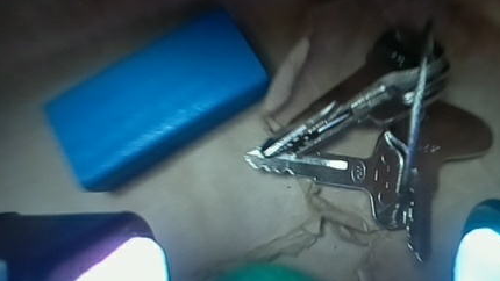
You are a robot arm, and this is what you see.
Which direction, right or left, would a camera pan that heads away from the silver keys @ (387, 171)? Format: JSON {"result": "left"}
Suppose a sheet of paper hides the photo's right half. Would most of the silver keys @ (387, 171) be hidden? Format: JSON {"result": "yes"}
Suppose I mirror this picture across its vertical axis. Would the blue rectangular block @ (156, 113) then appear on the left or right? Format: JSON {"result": "right"}
